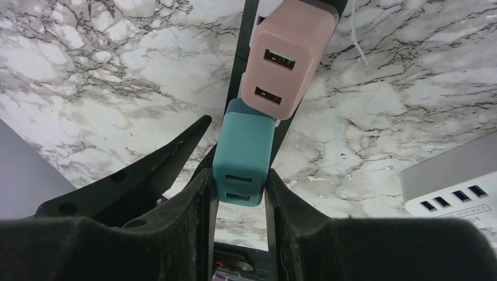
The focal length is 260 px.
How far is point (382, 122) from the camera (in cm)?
18.5
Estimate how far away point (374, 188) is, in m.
0.231
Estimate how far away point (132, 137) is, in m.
0.311
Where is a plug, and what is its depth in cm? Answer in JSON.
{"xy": [292, 34], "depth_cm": 9.1}
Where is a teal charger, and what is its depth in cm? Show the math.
Location: (242, 156)
Opposite edges: (217, 146), (270, 159)
Apparent size = sqrt((270 - 217)^2 + (159 - 146)^2) = 55 px
Actual size ≈ 2.7 cm
Distance = focal length * actual size / apparent size = 260 * 2.7 / 55 = 12.8 cm
